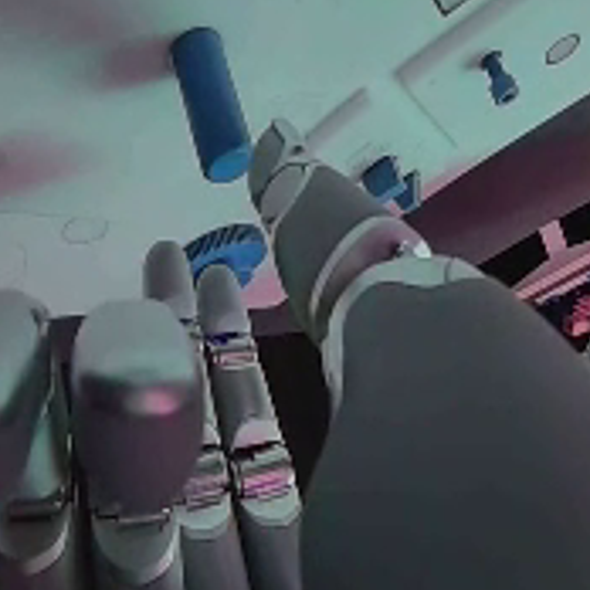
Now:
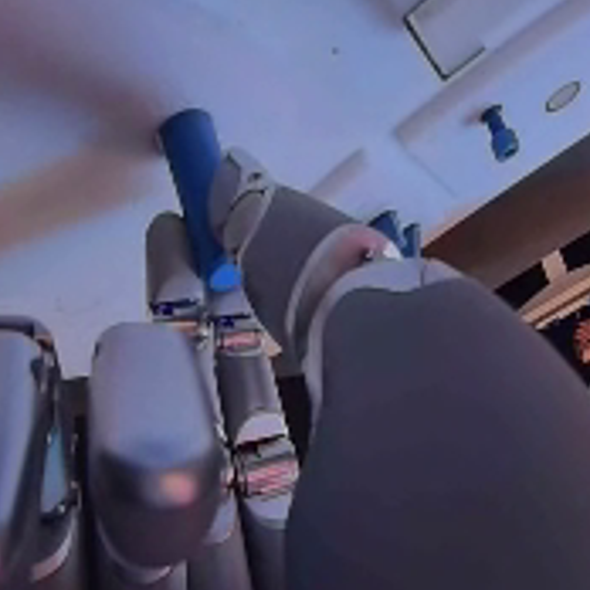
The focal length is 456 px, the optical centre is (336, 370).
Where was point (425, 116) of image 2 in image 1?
[426, 58]
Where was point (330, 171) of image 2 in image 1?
[334, 108]
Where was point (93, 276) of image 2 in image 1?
[100, 203]
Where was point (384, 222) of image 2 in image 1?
[385, 166]
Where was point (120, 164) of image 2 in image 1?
[133, 85]
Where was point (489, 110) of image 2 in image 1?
[489, 56]
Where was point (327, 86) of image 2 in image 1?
[332, 18]
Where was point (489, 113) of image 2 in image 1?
[489, 59]
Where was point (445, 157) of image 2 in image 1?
[446, 102]
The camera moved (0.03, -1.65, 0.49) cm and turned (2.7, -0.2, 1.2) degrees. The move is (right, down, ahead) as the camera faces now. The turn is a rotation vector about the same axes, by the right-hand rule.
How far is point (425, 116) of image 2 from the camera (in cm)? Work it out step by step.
Match in image 1: (426, 58)
Lens distortion: too large to triangulate
Estimated depth ≈ 19.2 cm
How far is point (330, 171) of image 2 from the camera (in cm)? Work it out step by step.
Match in image 1: (334, 108)
Lens distortion: too large to triangulate
Estimated depth ≈ 20.4 cm
